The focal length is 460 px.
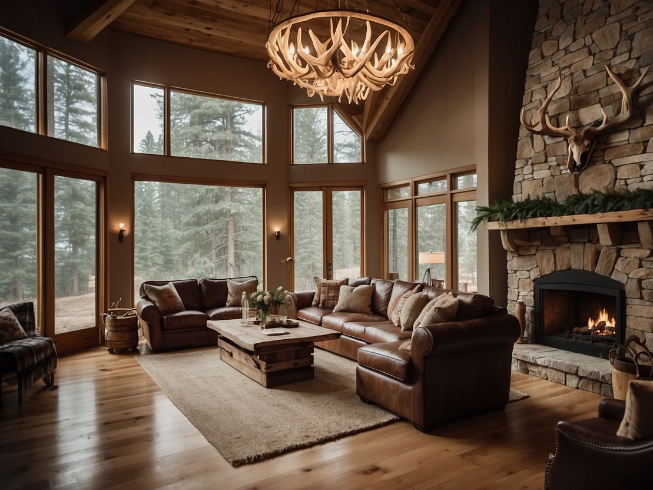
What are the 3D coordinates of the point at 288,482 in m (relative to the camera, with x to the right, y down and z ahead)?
(-0.22, 1.38, 2.69)

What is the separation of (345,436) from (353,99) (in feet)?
9.32

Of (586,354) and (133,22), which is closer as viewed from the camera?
(586,354)

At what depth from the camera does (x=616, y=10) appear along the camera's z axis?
15.4ft

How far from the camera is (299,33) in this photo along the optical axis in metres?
3.47

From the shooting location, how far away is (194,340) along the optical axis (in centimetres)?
618

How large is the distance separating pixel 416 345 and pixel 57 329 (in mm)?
4797

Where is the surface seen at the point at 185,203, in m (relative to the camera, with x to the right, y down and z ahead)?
(-2.28, -0.67, 7.47)

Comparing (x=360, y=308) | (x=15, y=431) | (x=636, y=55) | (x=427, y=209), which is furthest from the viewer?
(x=427, y=209)

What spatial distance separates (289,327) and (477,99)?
12.3ft

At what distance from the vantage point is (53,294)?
5.84 metres

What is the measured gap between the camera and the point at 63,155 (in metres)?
5.92

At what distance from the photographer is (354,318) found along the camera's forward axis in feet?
18.4

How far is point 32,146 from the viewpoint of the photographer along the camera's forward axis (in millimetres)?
5504

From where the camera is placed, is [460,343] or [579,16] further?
[579,16]

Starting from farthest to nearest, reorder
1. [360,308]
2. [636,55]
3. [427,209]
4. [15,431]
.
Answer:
[427,209] → [360,308] → [636,55] → [15,431]

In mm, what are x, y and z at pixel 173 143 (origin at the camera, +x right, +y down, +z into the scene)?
(-2420, -1613, 7351)

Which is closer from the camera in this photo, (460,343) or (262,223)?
(460,343)

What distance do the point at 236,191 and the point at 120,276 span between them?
2.29 metres

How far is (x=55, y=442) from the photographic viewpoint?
128 inches

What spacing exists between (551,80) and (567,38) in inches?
18.2

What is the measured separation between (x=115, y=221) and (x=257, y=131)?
9.12ft

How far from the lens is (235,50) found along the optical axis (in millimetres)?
7559
